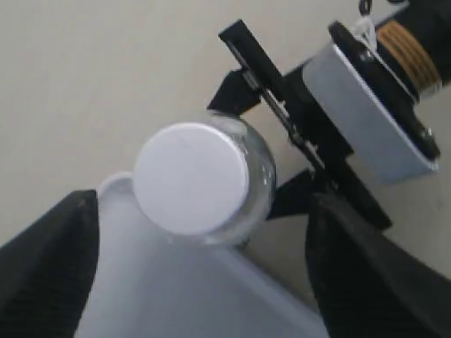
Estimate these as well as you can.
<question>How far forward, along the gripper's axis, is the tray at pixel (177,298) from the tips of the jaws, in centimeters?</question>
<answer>The tray at pixel (177,298) is 17.5cm ahead.</answer>
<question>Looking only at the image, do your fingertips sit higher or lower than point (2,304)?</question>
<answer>In the image, the fingertips appear higher than point (2,304).</answer>
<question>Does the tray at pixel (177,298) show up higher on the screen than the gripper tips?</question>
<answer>No.</answer>
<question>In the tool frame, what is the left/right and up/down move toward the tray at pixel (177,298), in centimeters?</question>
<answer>Approximately 2.2cm left and 19.5cm down.</answer>
